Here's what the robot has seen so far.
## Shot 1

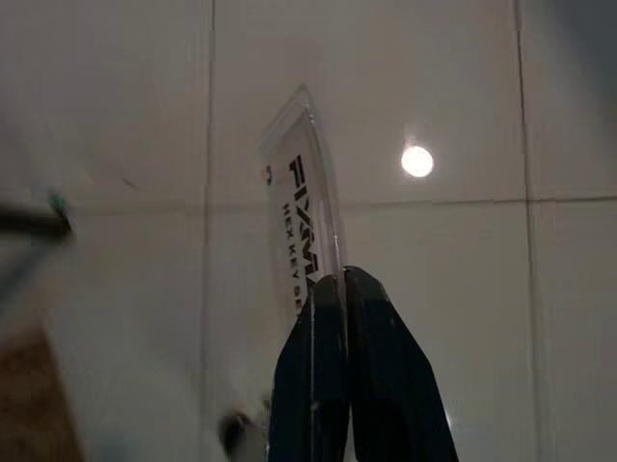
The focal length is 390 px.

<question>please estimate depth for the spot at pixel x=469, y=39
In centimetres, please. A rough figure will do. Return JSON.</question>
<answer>{"answer_cm": 79}</answer>
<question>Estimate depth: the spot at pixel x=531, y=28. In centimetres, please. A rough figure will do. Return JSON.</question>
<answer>{"answer_cm": 79}</answer>
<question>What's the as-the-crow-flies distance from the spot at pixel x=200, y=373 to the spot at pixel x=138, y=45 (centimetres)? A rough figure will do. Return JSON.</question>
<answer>{"answer_cm": 71}</answer>
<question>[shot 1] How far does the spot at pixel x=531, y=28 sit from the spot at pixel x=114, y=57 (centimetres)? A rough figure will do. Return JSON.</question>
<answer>{"answer_cm": 89}</answer>
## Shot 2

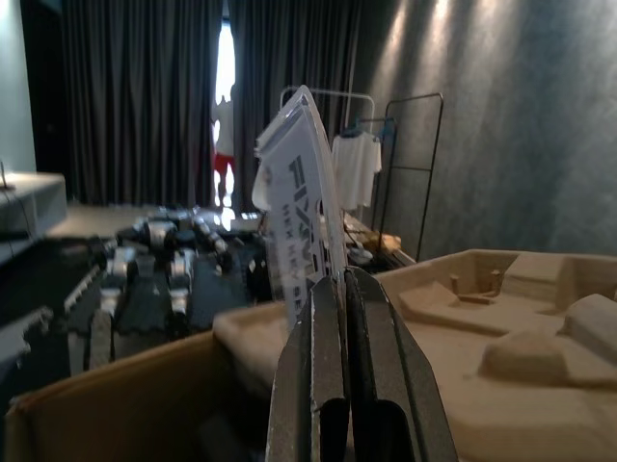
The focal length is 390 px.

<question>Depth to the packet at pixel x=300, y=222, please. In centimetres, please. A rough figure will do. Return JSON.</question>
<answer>{"answer_cm": 14}</answer>
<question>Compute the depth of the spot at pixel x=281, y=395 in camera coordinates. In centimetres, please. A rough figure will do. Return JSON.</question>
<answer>{"answer_cm": 7}</answer>
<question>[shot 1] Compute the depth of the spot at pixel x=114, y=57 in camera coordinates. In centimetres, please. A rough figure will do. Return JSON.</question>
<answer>{"answer_cm": 87}</answer>
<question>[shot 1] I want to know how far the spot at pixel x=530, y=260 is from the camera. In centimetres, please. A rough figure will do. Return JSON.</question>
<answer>{"answer_cm": 66}</answer>
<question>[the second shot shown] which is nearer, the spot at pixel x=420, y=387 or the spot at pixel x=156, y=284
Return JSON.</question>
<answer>{"answer": "spot at pixel x=420, y=387"}</answer>
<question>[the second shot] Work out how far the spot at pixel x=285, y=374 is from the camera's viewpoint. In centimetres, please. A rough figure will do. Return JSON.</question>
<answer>{"answer_cm": 7}</answer>
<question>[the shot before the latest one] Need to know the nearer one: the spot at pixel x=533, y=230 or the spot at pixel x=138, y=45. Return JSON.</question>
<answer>{"answer": "spot at pixel x=533, y=230"}</answer>
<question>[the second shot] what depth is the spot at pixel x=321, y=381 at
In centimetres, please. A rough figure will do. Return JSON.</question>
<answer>{"answer_cm": 7}</answer>
